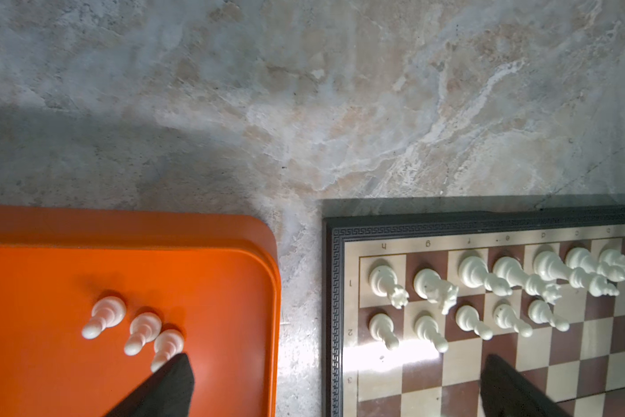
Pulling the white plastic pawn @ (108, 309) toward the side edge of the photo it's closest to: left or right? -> left
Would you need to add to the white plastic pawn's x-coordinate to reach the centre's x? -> yes
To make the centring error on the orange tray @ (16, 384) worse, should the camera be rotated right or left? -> right
